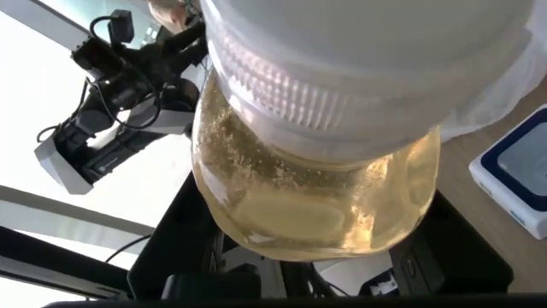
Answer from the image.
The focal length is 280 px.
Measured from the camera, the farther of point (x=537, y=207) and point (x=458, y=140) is point (x=458, y=140).
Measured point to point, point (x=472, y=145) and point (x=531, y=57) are 13.4cm apart.
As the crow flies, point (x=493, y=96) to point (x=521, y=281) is 23.1cm.
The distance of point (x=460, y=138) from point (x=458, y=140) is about 0.5cm.
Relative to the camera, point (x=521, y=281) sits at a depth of 26.7cm.
